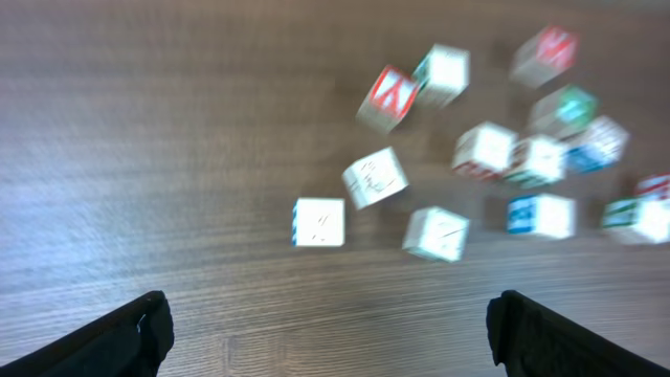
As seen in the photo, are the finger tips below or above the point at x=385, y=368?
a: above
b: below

a: above

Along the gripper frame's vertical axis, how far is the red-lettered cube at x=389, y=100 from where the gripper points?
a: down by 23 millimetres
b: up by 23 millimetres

b: up by 23 millimetres

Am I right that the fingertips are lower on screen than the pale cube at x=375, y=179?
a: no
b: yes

b: yes

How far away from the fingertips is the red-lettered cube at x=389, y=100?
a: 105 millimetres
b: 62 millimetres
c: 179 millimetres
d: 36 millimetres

c: 179 millimetres

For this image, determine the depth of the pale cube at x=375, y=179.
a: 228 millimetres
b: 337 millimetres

a: 228 millimetres

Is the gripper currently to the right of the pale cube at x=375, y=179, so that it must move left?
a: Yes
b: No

b: No

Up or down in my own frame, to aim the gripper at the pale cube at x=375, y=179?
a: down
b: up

a: down

